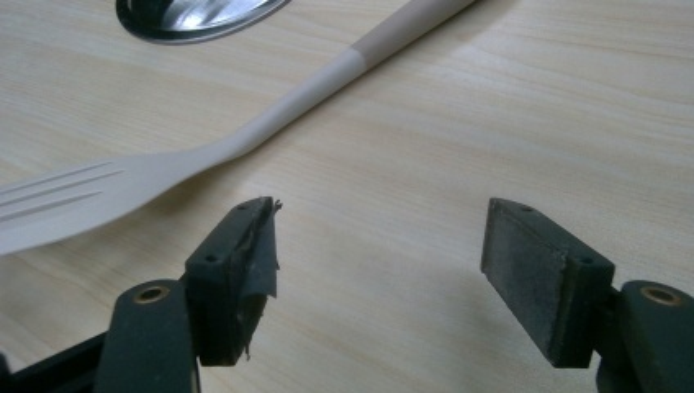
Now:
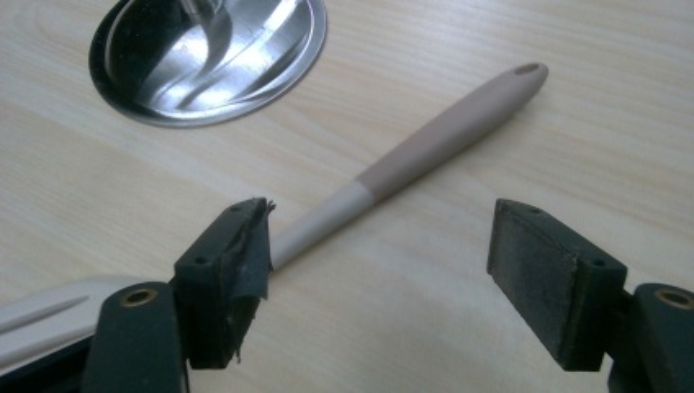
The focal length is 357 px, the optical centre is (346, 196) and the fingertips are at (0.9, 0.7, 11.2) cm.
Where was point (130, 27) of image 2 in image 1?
out of view
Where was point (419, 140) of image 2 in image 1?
[407, 11]
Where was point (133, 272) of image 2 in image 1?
[152, 153]
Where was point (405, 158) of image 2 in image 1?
[393, 26]
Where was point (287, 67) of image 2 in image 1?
out of view
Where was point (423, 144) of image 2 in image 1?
[410, 14]
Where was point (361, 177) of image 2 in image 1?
[352, 48]
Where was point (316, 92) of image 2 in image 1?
[315, 0]
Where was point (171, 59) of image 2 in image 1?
out of view
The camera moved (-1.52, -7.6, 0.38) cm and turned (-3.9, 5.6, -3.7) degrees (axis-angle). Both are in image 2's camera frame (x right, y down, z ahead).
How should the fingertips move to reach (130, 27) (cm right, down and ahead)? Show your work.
In image 1: out of view, so can't triangulate
Depth by eye ≈ 21.9 cm
Right of the camera ≈ -13.4 cm
Down from the camera ≈ -10.5 cm
Offset = (right, down, depth) − fingertips = (-13.4, -10.5, 21.9) − (0.9, 0.7, 11.2) = (-14.3, -11.2, 10.7) cm
If I closed now, would that point be between the fingertips? no
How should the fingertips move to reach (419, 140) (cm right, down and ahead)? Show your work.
In image 1: (407, 11)
Lens distortion: small
Corrected for the turn = (407, 11) rotated by (3.9, -5.6, 3.7) degrees = (386, -15)
Shift in y = -15 − 140 = -155 px
Pixels from centre = -15 − 196 = -211 px
Depth = (focal length × move down − pixels from centre × move ahead) ÷ shift = (357 × (-7.6) − (-211) × 0.38) ÷ (-155) = (-2713.2 − (-80.18)) ÷ (-155) = -2633.02 ÷ (-155) = 17.0 cm
Right of the camera = (x − centre x) × depth ÷ focal length = (419 − 346) × 17.0 ÷ 357 = 3.5 cm
Down from the camera = (y − centre y) × depth ÷ focal length = (140 − 196) × 17.0 ÷ 357 = -2.7 cm
Offset = (right, down, depth) − fingertips = (3.5, -2.7, 17.0) − (0.9, 0.7, 11.2) = (2.6, -3.4, 5.8) cm
If I closed now, would that point be between the fingertips? no
